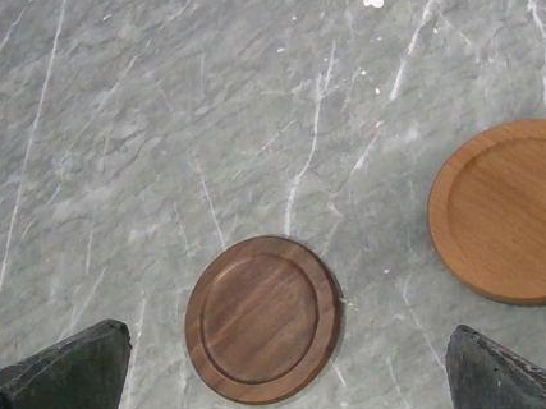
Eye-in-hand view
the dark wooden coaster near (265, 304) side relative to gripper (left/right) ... Left
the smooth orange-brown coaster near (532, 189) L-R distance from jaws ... Right by 11.1 cm
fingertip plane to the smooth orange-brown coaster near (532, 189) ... 11.1 cm
